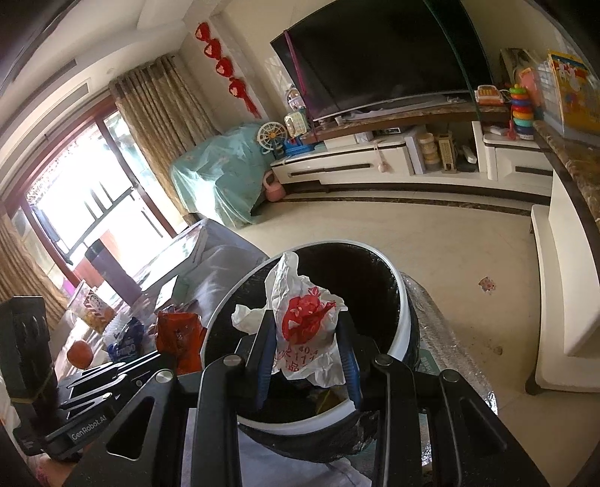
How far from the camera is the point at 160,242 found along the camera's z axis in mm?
3189

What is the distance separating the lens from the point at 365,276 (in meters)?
0.226

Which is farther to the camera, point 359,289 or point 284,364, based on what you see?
point 359,289

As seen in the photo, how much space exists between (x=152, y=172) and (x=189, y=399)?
8.584 feet

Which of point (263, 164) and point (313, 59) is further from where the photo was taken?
point (263, 164)

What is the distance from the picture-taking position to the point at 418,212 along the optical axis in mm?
988

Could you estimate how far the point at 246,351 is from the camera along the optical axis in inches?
3.43

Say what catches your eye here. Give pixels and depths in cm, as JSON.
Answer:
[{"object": "orange wrapper", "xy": [175, 337], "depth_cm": 15.1}, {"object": "open bin", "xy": [401, 300], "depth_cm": 15.2}]

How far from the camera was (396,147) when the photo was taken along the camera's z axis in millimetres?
991

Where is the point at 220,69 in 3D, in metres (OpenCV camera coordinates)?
(-0.737, -1.633, 1.411)

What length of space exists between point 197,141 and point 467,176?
8.250 feet

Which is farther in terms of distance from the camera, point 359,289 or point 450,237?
point 450,237

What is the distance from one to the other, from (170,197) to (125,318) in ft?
7.115

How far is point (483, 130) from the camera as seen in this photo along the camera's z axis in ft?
2.225

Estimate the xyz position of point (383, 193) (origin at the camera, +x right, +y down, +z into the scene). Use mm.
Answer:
(443, -363, 1228)

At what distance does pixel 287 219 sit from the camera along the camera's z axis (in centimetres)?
153.8

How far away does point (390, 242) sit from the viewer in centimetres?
94.5

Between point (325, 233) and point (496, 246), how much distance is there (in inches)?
33.08
